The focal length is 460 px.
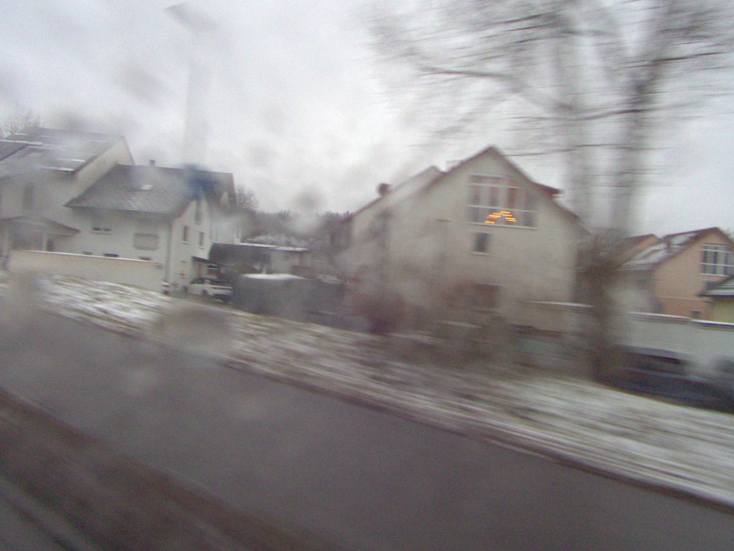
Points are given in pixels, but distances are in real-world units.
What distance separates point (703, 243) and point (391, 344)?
48069mm

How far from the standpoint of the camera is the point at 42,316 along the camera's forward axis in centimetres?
833

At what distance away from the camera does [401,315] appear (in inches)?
318

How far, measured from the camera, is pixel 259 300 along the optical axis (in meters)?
15.0

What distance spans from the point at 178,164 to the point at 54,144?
36.6 metres

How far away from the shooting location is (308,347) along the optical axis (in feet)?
25.9

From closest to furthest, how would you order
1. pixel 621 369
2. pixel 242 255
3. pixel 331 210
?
pixel 621 369 < pixel 331 210 < pixel 242 255

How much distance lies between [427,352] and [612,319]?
11.0 feet

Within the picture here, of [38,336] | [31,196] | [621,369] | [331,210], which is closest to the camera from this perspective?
[38,336]

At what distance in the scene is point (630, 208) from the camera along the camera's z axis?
9.35m

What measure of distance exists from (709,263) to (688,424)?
4822 centimetres

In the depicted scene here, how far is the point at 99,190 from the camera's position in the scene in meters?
34.2

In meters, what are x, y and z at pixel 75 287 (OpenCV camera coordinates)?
(-8.38, 0.35, 12.88)

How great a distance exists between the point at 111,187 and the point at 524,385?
37.1m

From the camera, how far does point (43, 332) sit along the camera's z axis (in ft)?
23.3

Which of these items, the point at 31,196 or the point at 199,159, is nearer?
the point at 199,159

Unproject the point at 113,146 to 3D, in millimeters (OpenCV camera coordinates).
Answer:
(-21061, -10292, 37538)

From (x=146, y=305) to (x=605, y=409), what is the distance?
9.85 m

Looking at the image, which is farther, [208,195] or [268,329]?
[268,329]

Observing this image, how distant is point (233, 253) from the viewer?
54.9m

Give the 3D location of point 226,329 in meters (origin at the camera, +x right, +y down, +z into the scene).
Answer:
(-2.75, 1.02, 8.80)

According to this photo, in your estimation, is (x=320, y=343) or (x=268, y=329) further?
(x=268, y=329)

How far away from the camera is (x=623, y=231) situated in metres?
9.27
